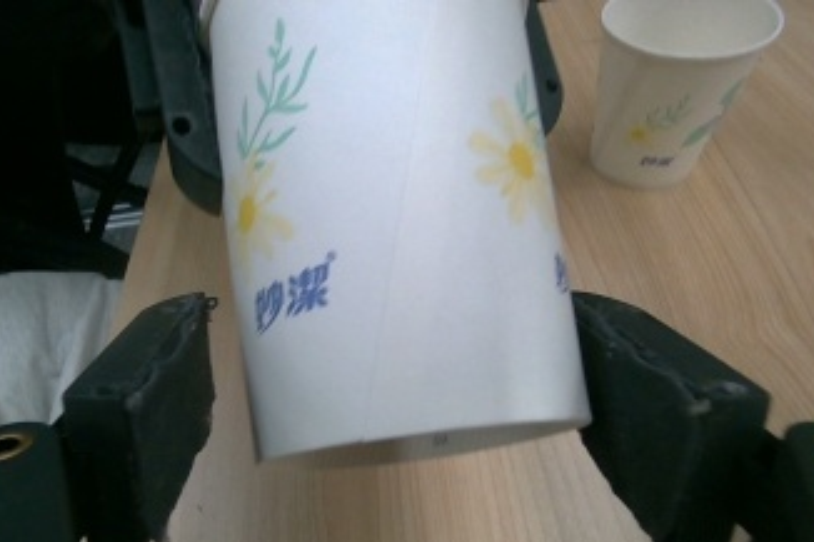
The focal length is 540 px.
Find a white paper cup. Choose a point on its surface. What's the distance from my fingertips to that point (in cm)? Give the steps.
Where the fingertips would meet: at (383, 330), depth ≈ 11.2 cm
White paper cup: at (410, 330), depth ≈ 7.8 cm
Ahead = object depth - fingertip depth = 7.8 - 11.2 = -3.4 cm
Right of the fingertips ≈ 0.1 cm
Down from the fingertips ≈ -0.2 cm
Total distance = sqrt(ahead^2 + right^2 + down^2) = sqrt((-3.4)^2 + 0.1^2 + (-0.2)^2) = 3.4 cm
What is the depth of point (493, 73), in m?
0.09
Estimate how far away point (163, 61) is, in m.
0.10
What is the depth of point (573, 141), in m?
0.32
